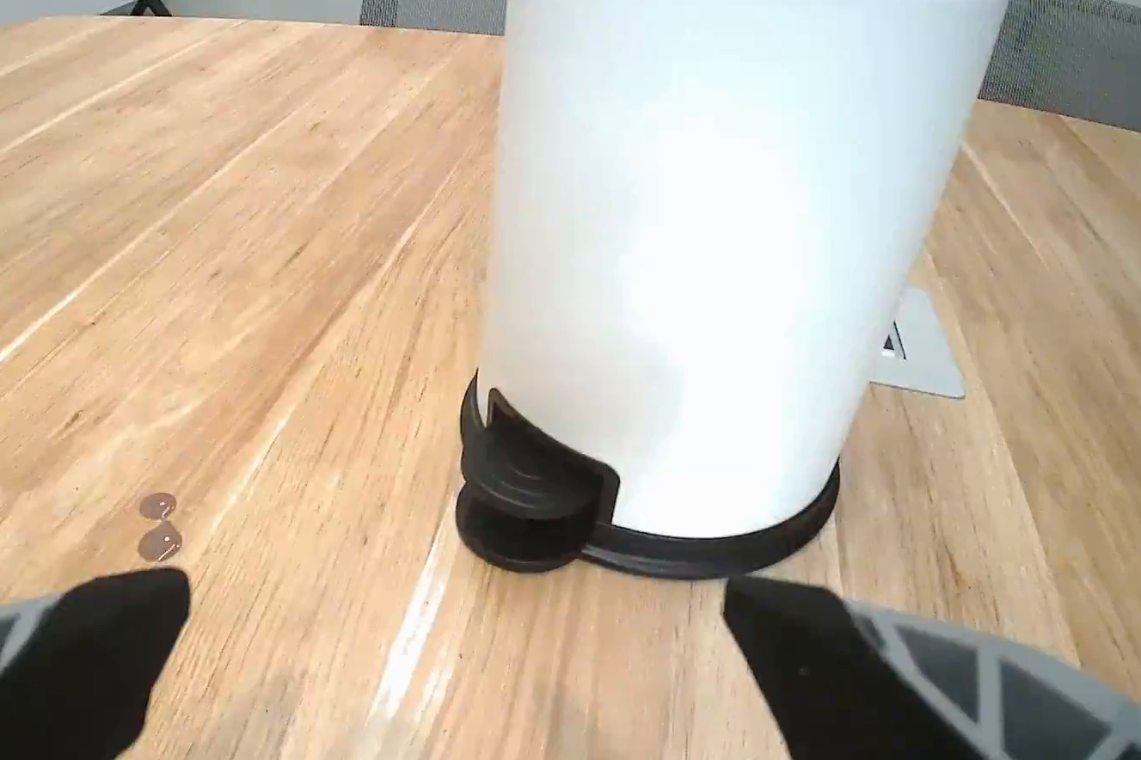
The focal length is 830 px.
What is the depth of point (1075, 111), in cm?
93.7
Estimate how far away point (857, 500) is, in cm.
37.9
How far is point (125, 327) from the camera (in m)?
0.468
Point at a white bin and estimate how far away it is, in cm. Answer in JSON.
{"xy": [759, 2], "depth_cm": 21.3}
